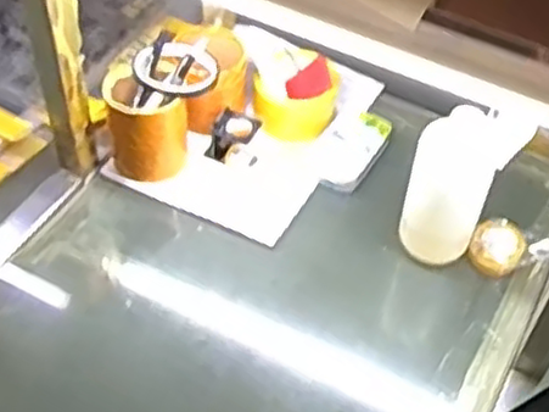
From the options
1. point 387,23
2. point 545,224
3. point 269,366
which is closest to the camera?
point 387,23

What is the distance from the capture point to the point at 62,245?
82.4 centimetres

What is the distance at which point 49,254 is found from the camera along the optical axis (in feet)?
2.687

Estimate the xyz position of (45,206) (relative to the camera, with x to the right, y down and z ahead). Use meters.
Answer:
(-0.238, 0.001, 0.847)

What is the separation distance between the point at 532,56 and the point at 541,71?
0.012 meters

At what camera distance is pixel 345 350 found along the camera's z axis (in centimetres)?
74.8

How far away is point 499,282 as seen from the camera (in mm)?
808

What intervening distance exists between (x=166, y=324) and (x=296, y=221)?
19.1 cm

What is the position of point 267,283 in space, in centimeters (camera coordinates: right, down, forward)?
(-0.7, 7.8, 80.7)

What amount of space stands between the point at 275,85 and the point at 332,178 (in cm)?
13.0

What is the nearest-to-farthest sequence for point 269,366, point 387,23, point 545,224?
point 387,23, point 269,366, point 545,224

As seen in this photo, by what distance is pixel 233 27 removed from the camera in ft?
3.483

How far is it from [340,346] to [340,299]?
56mm

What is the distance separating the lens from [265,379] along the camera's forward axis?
716mm

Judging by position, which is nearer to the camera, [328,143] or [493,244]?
[493,244]

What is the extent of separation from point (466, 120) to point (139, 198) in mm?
369

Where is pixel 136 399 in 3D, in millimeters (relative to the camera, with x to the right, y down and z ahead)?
(-121, 169, 705)

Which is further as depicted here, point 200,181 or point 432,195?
point 200,181

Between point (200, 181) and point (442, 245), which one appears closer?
point (442, 245)

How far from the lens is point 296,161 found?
893mm

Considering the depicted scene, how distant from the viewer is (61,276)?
0.791 metres

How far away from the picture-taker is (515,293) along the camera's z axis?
0.795 metres

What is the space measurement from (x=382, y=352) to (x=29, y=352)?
0.324 metres
